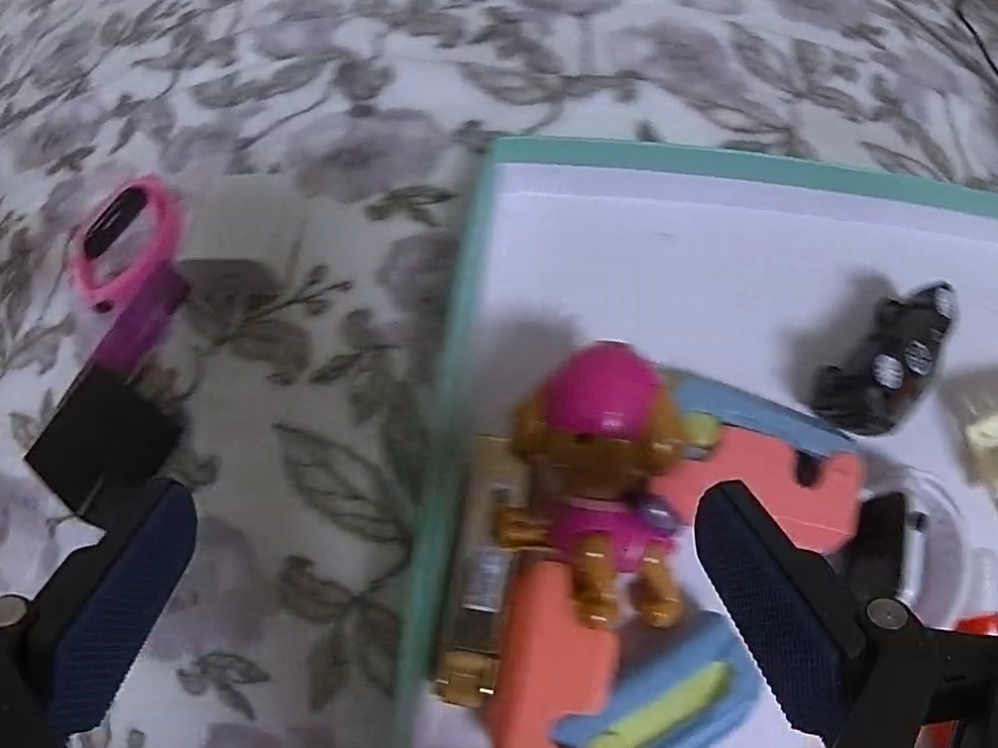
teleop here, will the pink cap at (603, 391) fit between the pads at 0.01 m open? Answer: no
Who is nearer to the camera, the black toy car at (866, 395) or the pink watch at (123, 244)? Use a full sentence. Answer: Comparing the black toy car at (866, 395) with the pink watch at (123, 244), the nearer to the camera is the black toy car.
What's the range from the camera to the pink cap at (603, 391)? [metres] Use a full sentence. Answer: The pink cap at (603, 391) has a depth from the camera of 0.149 m.
